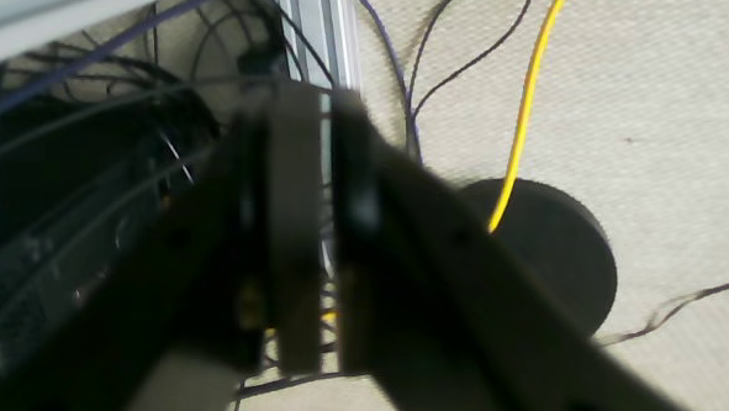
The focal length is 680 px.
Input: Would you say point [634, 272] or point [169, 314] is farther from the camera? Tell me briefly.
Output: My answer is point [634, 272].
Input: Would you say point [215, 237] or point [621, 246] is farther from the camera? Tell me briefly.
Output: My answer is point [621, 246].
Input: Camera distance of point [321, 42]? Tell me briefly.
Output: It's roughly 63.7 cm from the lens.
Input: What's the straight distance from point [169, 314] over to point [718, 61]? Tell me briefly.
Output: The distance is about 65.6 cm.
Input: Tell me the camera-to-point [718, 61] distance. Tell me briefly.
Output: About 61.7 cm from the camera.
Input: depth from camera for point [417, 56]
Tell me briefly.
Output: Point [417, 56] sits about 66.2 cm away.
